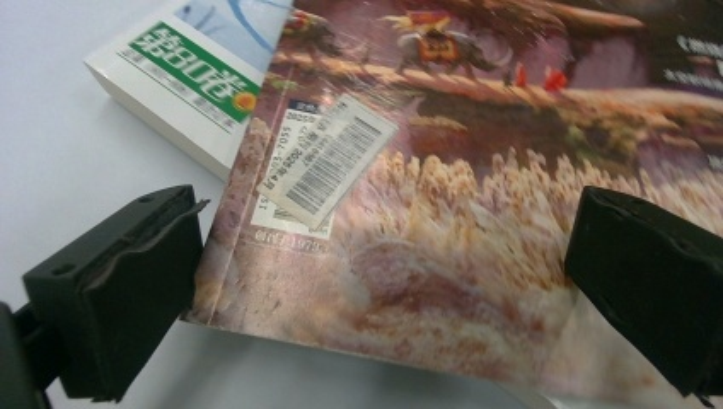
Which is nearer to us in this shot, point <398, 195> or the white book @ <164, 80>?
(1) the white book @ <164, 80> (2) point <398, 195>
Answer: (2) point <398, 195>
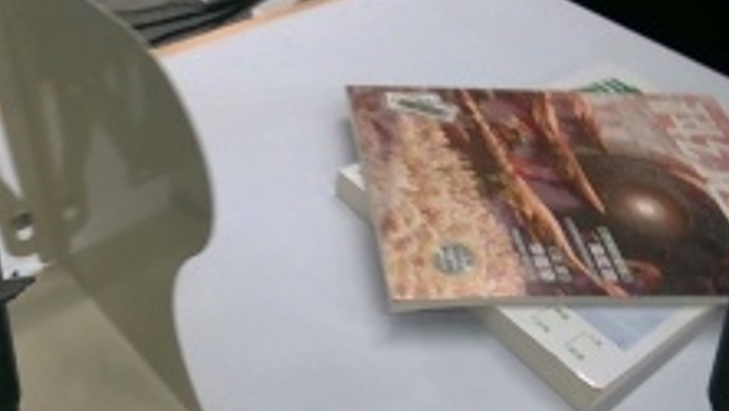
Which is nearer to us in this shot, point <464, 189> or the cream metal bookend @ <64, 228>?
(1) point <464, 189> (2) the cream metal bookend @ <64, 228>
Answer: (2) the cream metal bookend @ <64, 228>
